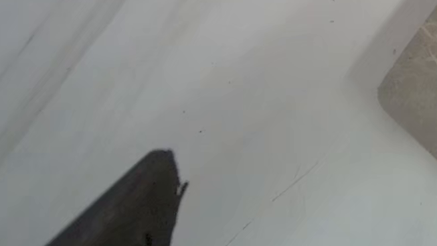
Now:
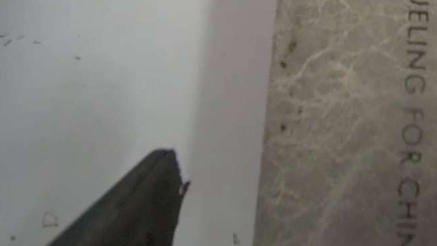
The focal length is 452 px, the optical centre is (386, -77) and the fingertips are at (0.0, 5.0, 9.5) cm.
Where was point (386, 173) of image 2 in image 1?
out of view
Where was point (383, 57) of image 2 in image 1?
out of view
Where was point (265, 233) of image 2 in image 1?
[433, 16]
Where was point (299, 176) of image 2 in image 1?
out of view
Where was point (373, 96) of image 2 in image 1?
out of view
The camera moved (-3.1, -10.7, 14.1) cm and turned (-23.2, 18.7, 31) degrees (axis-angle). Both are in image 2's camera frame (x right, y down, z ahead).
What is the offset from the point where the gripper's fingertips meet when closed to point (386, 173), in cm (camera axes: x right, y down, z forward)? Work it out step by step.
In image 1: out of view, so can't triangulate
Depth by eye ≈ 9.7 cm
Right of the camera ≈ 0.0 cm
Down from the camera ≈ 5.0 cm
From the fingertips = (right, down, depth) - fingertips = (0.0, 5.0, 9.7) - (0.0, 5.0, 9.5) = (0.0, 0.0, 0.2) cm
Between the fingers? yes
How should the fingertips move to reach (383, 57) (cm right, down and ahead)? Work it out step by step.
In image 1: out of view, so can't triangulate
Depth by eye ≈ 9.8 cm
Right of the camera ≈ -0.1 cm
Down from the camera ≈ 2.7 cm
From the fingertips = (right, down, depth) - fingertips = (-0.1, 2.7, 9.8) - (0.0, 5.0, 9.5) = (-0.1, -2.3, 0.3) cm
Between the fingers? no
